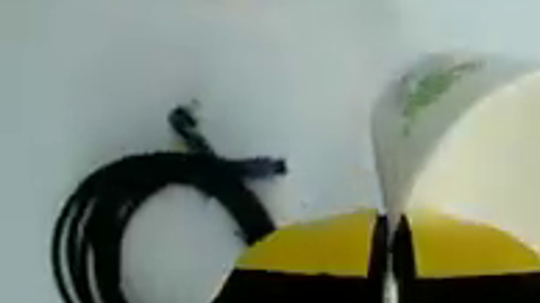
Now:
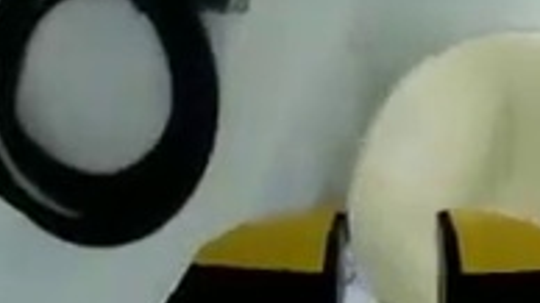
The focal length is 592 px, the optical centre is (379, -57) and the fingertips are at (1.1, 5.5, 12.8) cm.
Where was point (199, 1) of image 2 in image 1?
[248, 176]
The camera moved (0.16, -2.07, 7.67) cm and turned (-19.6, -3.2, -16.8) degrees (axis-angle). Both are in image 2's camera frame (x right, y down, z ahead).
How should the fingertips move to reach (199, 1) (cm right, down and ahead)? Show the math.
Match in image 1: (248, 176)
Lens distortion: too large to triangulate
Estimated depth ≈ 18.2 cm
Right of the camera ≈ -5.8 cm
Down from the camera ≈ 1.9 cm
From the fingertips = (right, down, depth) - fingertips = (-5.8, 1.9, 18.2) - (1.1, 5.5, 12.8) = (-6.9, -3.6, 5.4) cm
Would closing now pinch that exact spot? no
